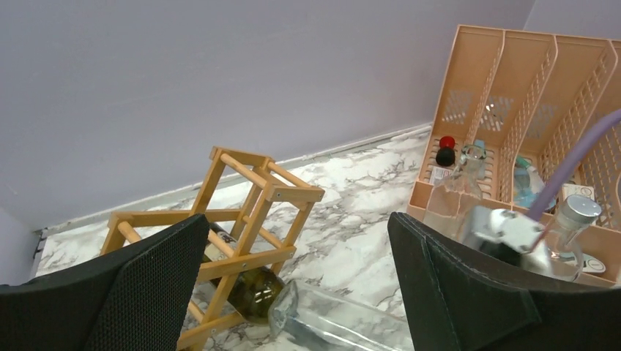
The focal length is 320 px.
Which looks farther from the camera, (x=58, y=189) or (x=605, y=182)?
(x=58, y=189)

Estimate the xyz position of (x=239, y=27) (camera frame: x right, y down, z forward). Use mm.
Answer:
(-127, -261, 540)

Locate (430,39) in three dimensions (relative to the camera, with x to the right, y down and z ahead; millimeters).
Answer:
(253, -305, 683)

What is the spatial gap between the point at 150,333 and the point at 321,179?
2.085ft

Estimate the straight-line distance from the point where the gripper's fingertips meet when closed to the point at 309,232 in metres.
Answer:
0.485

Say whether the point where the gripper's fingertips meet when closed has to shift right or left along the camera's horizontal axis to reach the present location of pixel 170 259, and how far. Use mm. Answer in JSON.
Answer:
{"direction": "left", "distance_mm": 42}

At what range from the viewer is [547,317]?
0.052 metres

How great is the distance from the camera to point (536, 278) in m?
0.074

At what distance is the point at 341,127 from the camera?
77.3 cm

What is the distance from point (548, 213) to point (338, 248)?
1.173ft

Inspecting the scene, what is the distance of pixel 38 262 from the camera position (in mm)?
624

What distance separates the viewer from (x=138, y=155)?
0.645m

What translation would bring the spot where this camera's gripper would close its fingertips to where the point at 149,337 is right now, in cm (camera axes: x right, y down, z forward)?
(-4.2, 2.9, -5.4)

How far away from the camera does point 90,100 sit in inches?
21.36

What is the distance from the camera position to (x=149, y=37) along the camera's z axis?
19.92 inches

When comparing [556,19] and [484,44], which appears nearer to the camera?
[484,44]

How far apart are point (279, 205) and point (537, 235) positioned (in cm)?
53.8

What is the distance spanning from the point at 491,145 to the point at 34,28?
34.91 inches

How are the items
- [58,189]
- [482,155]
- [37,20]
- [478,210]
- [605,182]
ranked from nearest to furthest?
1. [478,210]
2. [482,155]
3. [37,20]
4. [605,182]
5. [58,189]

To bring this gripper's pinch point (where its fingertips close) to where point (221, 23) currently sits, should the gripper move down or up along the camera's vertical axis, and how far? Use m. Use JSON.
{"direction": "up", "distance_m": 0.280}

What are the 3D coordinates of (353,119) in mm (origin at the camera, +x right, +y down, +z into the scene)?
(97, -145, 768)

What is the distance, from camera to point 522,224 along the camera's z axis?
0.187m

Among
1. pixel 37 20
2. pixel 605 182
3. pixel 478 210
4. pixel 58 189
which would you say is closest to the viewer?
pixel 478 210

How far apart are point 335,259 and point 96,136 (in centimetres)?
50.3

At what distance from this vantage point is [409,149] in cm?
77.9

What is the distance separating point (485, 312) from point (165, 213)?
435mm
